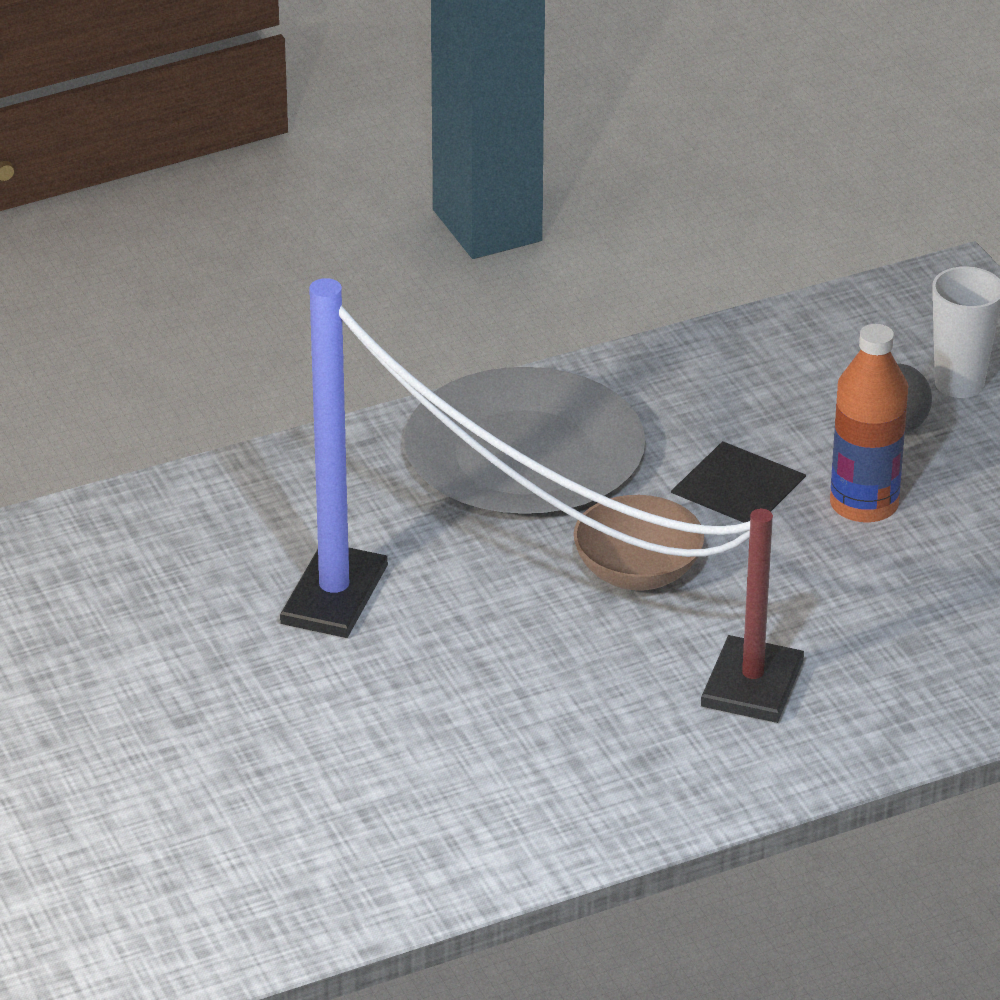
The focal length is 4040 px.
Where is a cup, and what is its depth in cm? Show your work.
Position in the image: (964, 328)
Edge pixels: (966, 267), (966, 397)
Span in pixels = 397 - 267 = 130 px
Actual span ~ 12.4 cm
Depth = focal length * actual span / span in pixels = 4040 * 12.4 / 130 = 385.4 cm
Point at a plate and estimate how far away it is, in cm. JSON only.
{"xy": [536, 426], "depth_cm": 380.1}
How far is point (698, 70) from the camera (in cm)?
582.6
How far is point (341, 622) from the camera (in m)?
3.56
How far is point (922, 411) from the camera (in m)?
3.77
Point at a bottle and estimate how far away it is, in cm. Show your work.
Position in the image: (869, 431)
Edge pixels: (835, 420), (904, 425)
Span in pixels = sqrt((904 - 835)**2 + (425 - 420)**2) = 69 px
Actual span ~ 6.3 cm
Depth = focal length * actual span / span in pixels = 4040 * 6.3 / 69 = 368.9 cm
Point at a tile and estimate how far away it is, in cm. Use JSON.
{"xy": [737, 482], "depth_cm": 373.7}
